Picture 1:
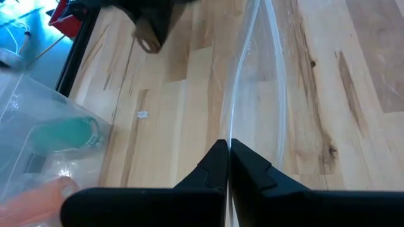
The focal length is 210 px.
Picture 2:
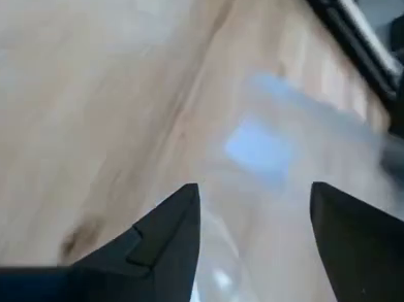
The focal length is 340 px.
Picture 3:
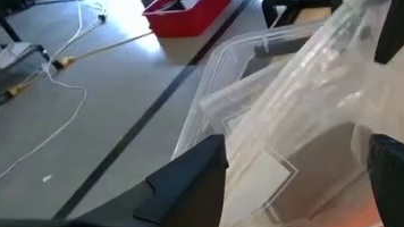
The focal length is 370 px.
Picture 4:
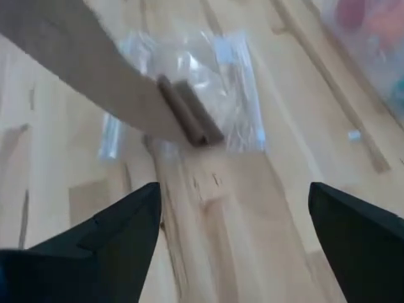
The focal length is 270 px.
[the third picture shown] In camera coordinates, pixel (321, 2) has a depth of 68 centimeters.
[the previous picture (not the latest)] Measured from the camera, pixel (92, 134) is 210 centimeters away.
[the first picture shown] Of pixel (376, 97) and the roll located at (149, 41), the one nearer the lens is pixel (376, 97).
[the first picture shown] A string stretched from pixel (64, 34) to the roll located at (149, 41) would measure 253 centimeters.
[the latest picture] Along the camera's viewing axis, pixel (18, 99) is 38 centimeters out.
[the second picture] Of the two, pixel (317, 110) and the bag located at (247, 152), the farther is pixel (317, 110).
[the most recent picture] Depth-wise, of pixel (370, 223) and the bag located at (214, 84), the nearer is pixel (370, 223).
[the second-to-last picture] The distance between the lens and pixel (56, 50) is 333 centimeters.
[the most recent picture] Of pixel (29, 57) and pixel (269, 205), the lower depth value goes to pixel (269, 205).
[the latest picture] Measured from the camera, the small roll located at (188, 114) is 33 centimeters away.
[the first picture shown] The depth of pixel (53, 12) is 213 centimeters.
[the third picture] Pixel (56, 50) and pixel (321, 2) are 306 centimeters apart.
